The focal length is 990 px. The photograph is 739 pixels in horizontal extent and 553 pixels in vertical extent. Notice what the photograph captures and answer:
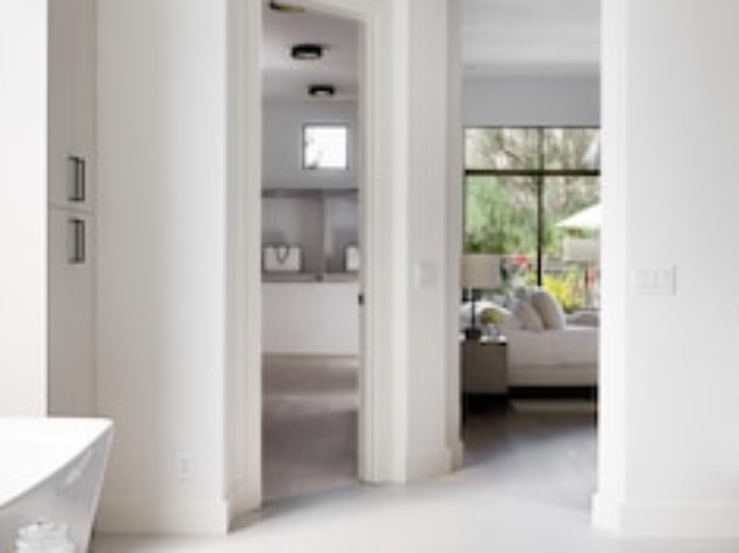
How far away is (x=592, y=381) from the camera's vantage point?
7.46 metres

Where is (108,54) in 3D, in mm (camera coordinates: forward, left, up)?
(3900, 1024, 873)

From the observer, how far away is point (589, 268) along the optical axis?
9.98 meters

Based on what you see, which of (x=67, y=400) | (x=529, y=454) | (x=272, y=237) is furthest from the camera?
(x=272, y=237)

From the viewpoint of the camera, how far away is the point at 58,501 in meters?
2.37

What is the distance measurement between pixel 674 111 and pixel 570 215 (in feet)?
20.1

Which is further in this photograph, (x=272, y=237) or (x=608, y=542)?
(x=272, y=237)

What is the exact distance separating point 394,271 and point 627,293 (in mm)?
1249

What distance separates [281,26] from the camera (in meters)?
7.73

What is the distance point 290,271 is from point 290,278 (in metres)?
0.09

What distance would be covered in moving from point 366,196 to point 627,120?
54.0 inches

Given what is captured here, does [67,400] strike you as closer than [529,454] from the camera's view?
Yes

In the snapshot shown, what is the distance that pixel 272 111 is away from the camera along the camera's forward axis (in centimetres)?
1060

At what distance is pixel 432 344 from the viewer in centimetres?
491

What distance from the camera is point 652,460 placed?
12.7ft

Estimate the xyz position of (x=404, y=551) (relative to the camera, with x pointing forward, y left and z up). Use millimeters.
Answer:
(3669, -128, -1010)

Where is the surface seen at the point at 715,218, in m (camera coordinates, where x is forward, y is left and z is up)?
(3.83, -1.34, 0.23)

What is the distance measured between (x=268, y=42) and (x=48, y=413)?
220 inches

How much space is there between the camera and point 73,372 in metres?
3.57

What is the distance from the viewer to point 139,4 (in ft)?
12.8

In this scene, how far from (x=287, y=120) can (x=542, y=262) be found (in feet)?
10.2

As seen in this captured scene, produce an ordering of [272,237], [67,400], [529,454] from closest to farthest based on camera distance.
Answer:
[67,400] < [529,454] < [272,237]
